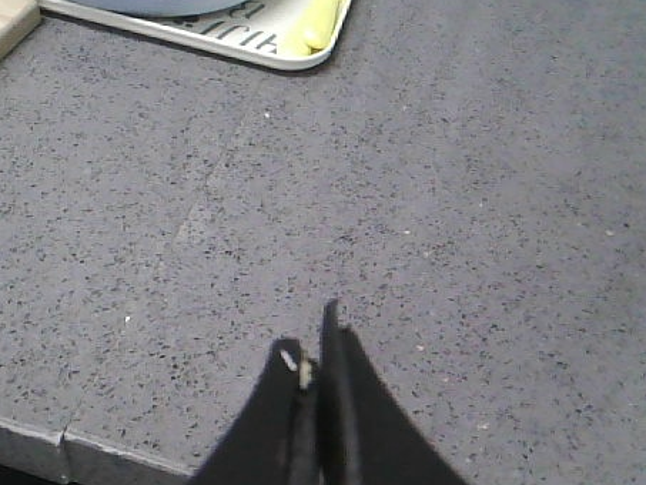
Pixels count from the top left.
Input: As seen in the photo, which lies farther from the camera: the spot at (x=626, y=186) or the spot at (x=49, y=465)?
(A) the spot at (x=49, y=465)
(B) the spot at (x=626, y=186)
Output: (B) the spot at (x=626, y=186)
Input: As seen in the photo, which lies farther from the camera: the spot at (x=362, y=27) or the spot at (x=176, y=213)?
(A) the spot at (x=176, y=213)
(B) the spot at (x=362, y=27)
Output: (B) the spot at (x=362, y=27)
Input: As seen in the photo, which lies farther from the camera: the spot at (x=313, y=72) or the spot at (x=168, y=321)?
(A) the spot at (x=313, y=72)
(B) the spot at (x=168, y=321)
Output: (A) the spot at (x=313, y=72)
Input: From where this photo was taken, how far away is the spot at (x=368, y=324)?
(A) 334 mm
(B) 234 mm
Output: (A) 334 mm
